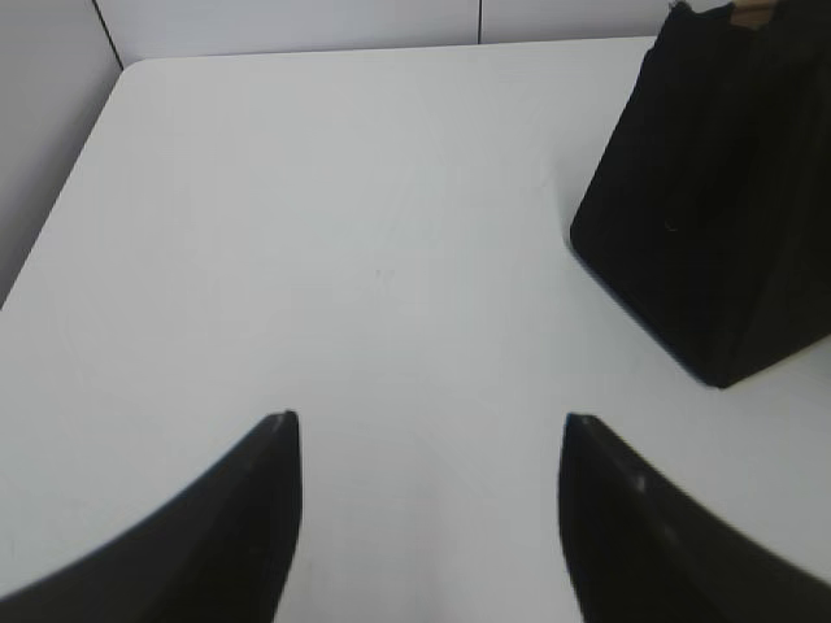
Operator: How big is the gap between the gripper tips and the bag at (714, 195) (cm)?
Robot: 32.2 cm
